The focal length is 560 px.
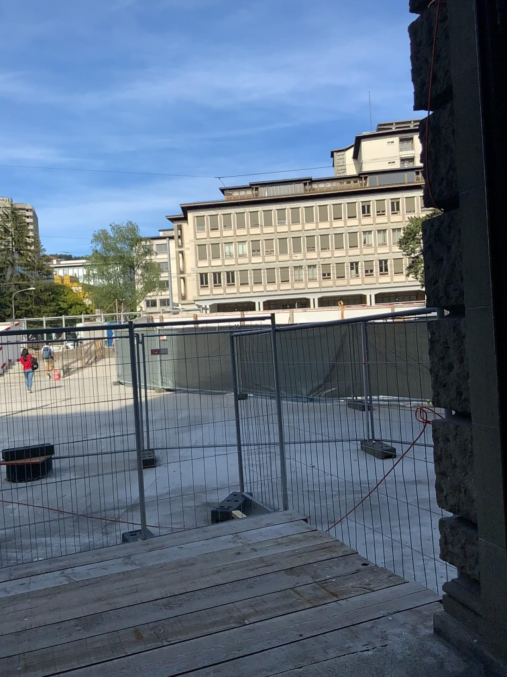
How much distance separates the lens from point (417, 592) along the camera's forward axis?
330cm

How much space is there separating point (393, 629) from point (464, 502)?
85 centimetres

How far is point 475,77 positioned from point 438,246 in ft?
2.65

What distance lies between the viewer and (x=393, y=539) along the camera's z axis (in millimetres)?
4793

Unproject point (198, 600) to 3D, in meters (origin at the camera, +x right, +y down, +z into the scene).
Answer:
(-0.33, 1.62, 3.39)

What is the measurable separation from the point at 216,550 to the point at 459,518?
2.07 m

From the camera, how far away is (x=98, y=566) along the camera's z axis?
13.1 feet

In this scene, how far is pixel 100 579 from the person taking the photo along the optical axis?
3.78 meters

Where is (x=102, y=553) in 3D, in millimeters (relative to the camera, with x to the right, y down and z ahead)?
(-1136, 1682, 4281)

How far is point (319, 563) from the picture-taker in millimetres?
3859

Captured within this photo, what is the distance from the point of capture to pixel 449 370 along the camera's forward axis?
267 cm

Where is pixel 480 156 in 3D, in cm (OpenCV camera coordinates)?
(89, -68, 218)

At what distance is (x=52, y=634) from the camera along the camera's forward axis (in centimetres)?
311

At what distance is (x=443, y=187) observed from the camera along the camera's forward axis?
2607 mm

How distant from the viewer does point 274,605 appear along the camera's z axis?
3.26 m
